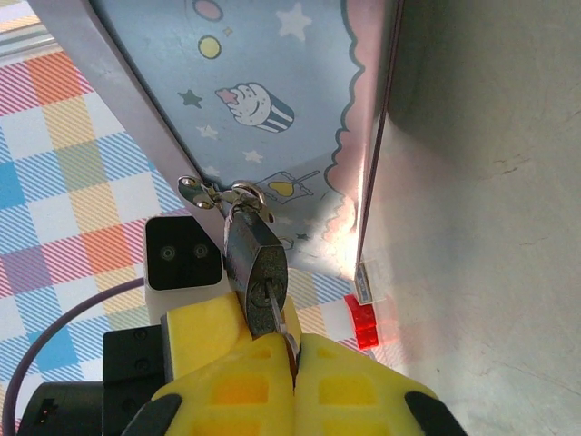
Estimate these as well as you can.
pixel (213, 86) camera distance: 9.3 centimeters
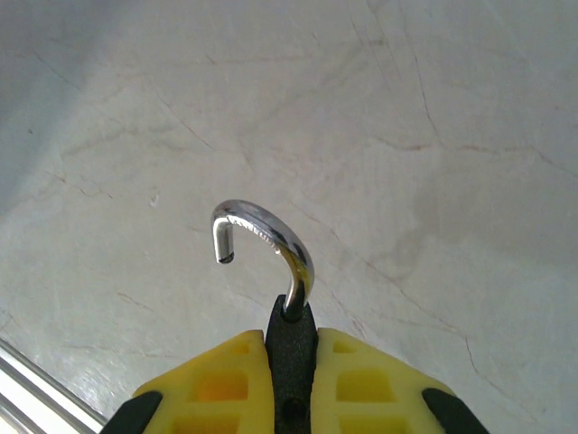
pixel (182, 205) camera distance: 22.0 centimeters
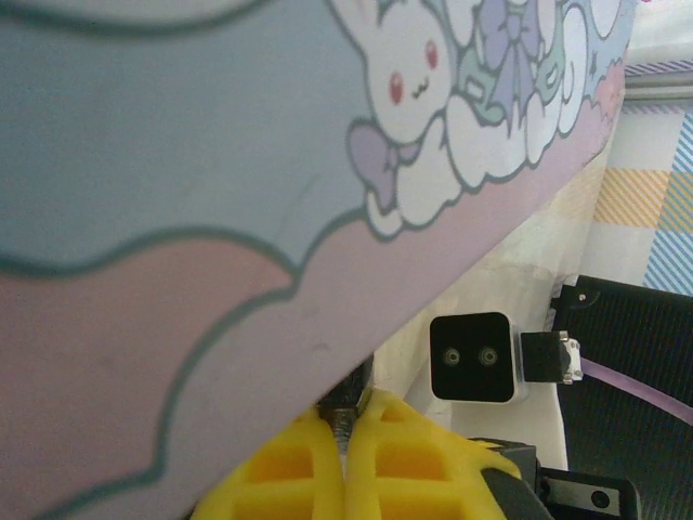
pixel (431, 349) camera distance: 21.6 centimeters
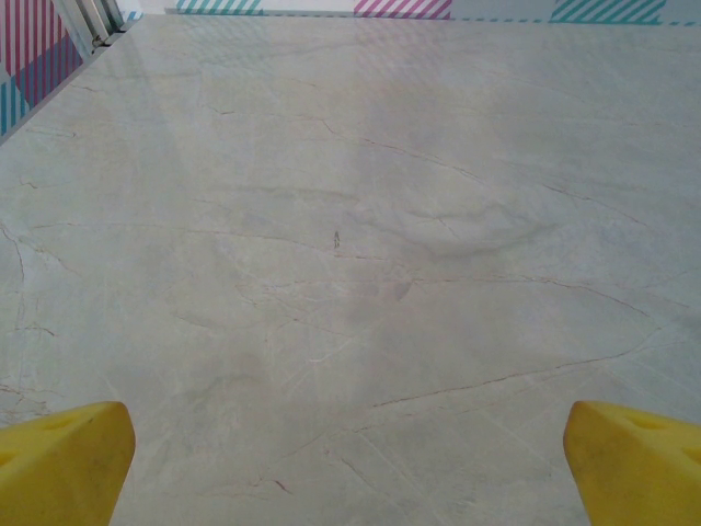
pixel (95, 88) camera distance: 31.0 centimeters
